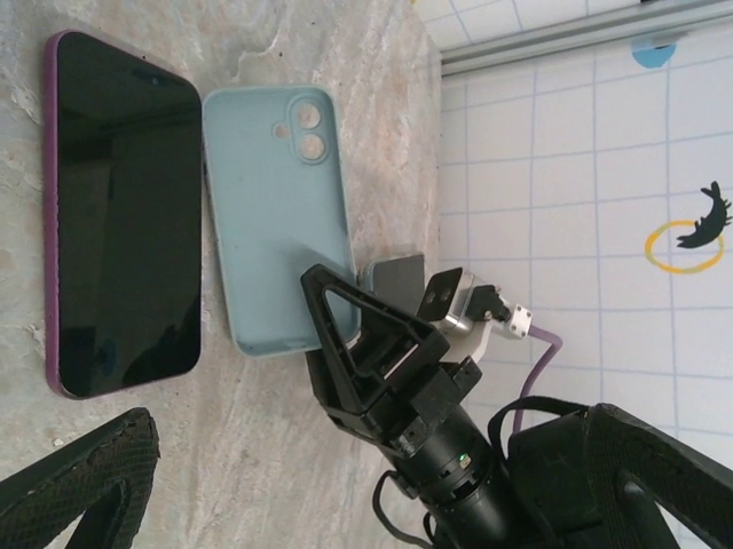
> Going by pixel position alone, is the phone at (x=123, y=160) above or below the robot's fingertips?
In the 2D image, the phone at (x=123, y=160) is above the robot's fingertips.
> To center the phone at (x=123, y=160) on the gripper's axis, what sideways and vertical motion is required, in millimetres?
Shift 106 mm left and 29 mm up.
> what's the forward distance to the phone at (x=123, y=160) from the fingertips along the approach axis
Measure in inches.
Roughly 4.9 in ahead of the tips.
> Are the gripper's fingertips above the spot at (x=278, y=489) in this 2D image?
Yes.
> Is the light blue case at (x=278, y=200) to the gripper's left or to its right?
Left, as far as I can tell.
